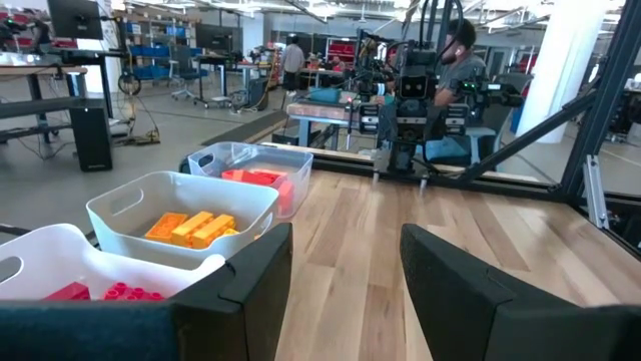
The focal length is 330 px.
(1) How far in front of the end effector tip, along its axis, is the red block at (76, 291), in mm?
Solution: 138
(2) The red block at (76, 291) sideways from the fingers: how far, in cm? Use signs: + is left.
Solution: 23.0
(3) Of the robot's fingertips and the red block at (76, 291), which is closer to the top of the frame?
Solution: the robot's fingertips
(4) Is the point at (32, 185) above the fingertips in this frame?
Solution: yes
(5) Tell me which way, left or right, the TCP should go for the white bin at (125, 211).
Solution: left
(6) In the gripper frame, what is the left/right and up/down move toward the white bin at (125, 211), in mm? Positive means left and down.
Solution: (263, 118)
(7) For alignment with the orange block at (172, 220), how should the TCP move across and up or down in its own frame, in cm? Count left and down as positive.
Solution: (21.7, 14.2)
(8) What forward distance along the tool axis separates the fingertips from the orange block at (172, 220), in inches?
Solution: 11.8
